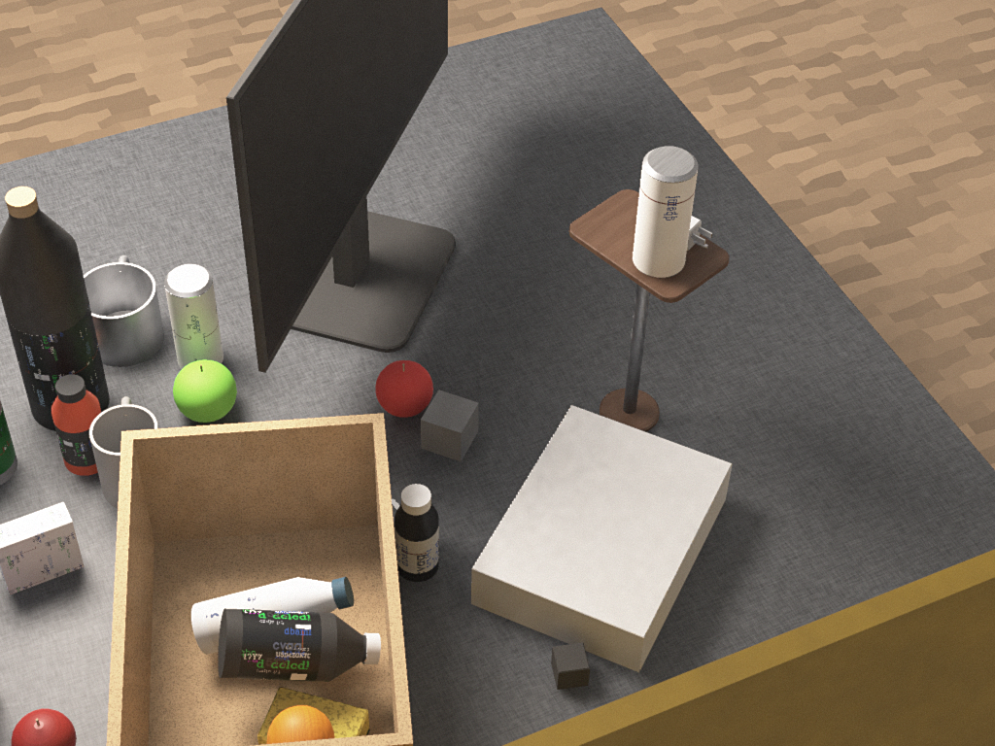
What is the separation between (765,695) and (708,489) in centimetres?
65.7

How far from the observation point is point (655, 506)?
1.79 metres

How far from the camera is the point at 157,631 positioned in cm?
174.8

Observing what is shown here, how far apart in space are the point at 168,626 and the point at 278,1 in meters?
2.18

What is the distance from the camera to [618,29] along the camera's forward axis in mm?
2467

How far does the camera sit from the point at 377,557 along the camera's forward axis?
1.82m

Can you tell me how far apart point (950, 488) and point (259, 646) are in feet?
2.59

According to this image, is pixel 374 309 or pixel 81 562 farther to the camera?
pixel 374 309

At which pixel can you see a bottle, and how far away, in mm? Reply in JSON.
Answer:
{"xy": [417, 534], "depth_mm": 1741}

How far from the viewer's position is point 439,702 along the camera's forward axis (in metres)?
1.70

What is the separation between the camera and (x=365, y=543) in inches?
72.01

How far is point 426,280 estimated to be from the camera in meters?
2.09

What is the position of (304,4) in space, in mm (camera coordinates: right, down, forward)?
(-186, -356, 1664)

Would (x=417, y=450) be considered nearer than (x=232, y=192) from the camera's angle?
Yes

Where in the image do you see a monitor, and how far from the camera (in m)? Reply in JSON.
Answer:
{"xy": [325, 170], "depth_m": 1.842}

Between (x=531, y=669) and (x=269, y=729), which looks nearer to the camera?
(x=269, y=729)

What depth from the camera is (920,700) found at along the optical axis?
128.7 centimetres

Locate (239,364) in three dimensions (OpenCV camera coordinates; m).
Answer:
(-0.300, -0.010, 2.006)

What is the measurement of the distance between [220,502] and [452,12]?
207.7 centimetres
